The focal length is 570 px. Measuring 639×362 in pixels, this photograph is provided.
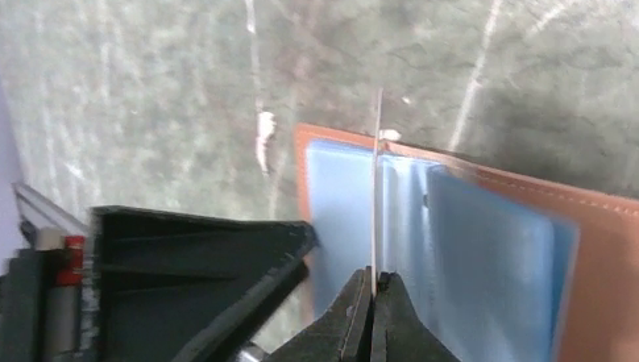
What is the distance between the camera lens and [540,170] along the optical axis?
6.14 inches

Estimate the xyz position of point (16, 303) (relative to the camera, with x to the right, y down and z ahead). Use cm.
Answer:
(-9.1, 3.8, 18.6)

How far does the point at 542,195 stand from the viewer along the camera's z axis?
0.150 metres

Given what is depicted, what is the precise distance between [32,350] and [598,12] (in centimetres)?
18.2

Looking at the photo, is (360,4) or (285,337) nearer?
(360,4)

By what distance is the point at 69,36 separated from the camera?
0.453 m

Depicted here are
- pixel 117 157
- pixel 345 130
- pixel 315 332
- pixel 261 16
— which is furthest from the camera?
pixel 117 157

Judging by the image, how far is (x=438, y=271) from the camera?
0.609 feet

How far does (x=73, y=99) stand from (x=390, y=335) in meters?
0.445

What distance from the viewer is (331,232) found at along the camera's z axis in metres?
0.225

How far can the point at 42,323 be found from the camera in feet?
0.612

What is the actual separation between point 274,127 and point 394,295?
0.152 meters

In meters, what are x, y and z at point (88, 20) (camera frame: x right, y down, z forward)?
(-0.152, -0.107, 0.412)

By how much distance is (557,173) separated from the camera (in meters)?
0.152

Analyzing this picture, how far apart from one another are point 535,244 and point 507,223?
1.0 centimetres

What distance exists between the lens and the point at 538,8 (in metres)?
0.147

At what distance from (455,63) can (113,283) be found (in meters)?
0.131

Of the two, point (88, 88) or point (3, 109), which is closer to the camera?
point (88, 88)

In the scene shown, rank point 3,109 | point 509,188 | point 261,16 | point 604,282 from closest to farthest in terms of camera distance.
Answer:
point 604,282, point 509,188, point 261,16, point 3,109

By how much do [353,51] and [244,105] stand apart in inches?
3.30

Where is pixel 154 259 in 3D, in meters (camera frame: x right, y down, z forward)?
(-0.056, 0.028, 0.208)

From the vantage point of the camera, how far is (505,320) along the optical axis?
0.529ft
